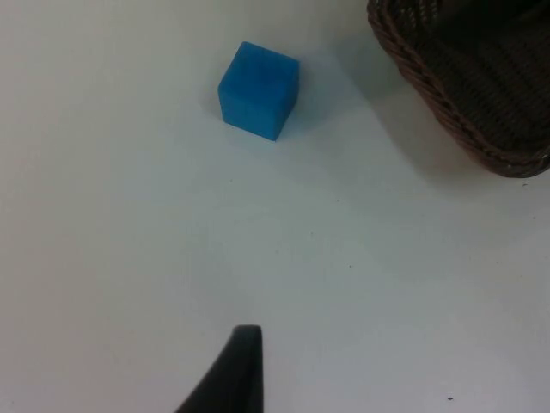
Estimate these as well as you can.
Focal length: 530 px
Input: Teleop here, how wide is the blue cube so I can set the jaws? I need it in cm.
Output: 6.3cm.
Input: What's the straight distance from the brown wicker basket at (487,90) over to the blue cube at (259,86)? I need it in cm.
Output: 19.4cm.
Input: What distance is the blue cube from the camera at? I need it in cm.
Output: 40.7cm.
